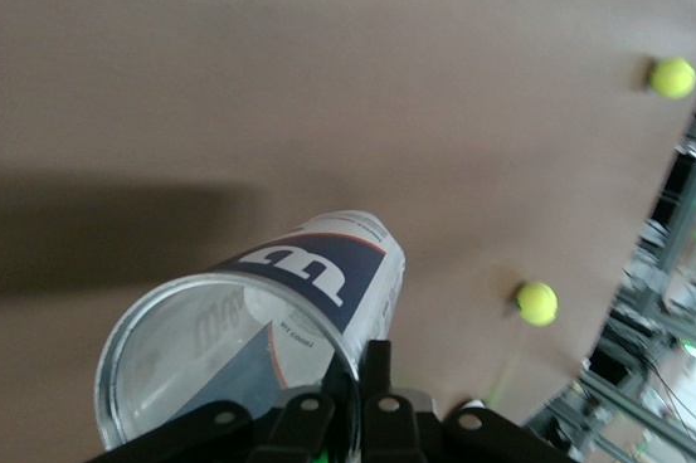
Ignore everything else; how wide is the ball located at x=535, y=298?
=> Approximately 2.4 inches.
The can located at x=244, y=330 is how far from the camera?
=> Approximately 8.1 inches.
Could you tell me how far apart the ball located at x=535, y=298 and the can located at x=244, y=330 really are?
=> Approximately 25.9 inches.
